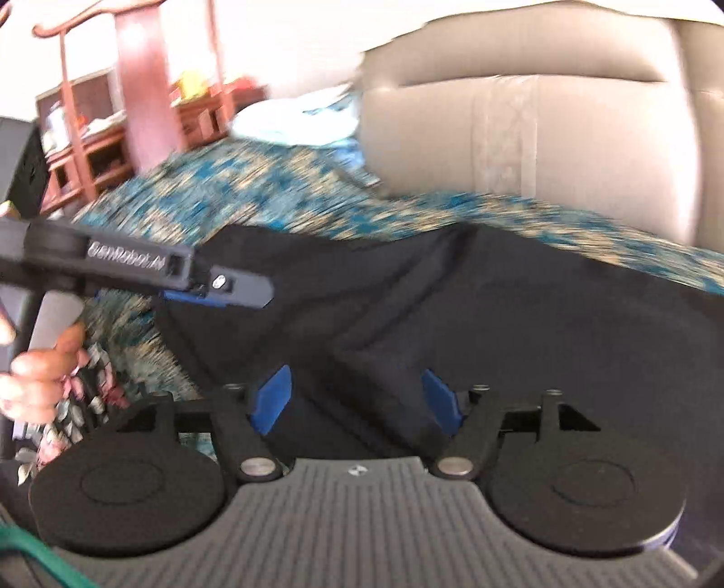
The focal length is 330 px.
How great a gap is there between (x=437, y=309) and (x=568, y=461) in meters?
0.184

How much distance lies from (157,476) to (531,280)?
250mm

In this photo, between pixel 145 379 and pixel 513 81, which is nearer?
pixel 145 379

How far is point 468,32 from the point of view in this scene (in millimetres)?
464

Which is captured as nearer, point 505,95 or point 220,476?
point 220,476

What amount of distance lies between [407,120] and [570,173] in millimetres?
320

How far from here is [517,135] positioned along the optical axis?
1.460ft

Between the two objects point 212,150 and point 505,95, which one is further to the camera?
point 212,150

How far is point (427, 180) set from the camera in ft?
1.916

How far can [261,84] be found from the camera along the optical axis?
1.266 metres

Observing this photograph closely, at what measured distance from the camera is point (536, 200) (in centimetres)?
45.3

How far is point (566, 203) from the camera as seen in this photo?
0.423 metres

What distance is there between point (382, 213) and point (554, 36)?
44.4 centimetres

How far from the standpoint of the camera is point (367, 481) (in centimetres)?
5.3

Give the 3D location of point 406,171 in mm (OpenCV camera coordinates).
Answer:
(94, -224, 613)

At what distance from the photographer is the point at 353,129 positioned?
2.270 feet

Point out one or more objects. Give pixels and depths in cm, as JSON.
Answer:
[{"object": "pants", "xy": [498, 317], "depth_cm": 21.2}]

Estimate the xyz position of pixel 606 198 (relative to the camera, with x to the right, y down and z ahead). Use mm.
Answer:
(363, -132, 380)
